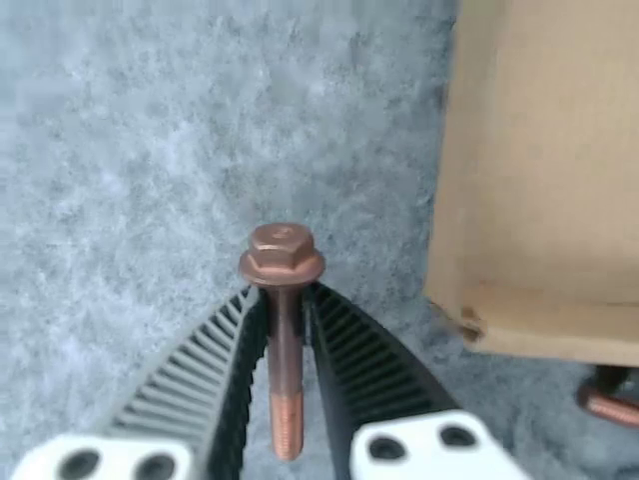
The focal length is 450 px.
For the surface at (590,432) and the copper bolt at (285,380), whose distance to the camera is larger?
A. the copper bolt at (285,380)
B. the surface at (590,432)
B.

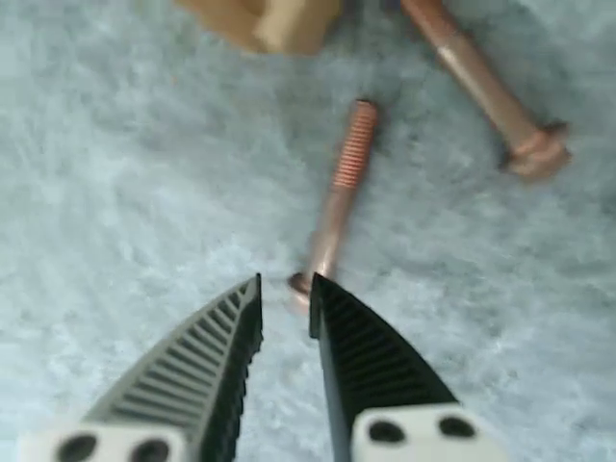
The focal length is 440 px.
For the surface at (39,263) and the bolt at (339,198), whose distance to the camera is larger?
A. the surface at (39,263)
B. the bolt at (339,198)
A.

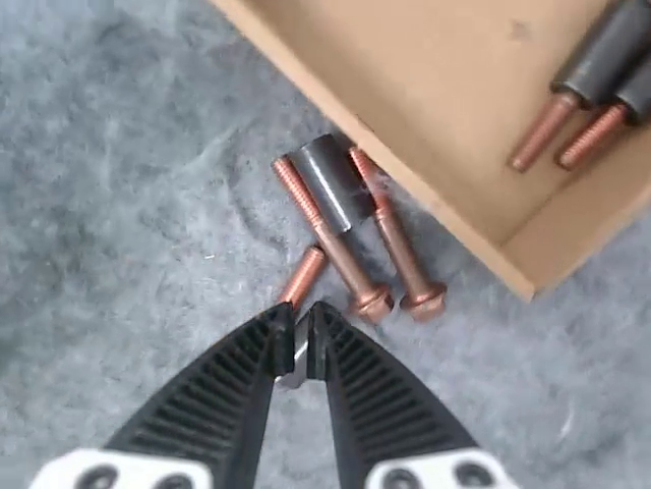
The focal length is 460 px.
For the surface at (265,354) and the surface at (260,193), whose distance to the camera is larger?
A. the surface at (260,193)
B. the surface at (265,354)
A.

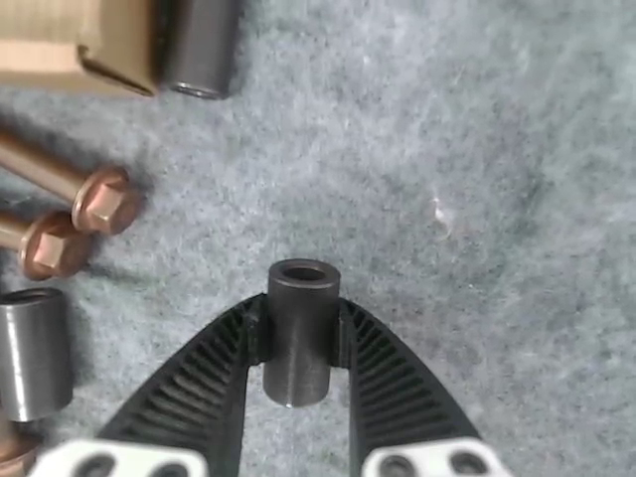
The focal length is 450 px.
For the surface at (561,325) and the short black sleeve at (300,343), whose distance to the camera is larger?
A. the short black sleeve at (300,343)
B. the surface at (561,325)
B.

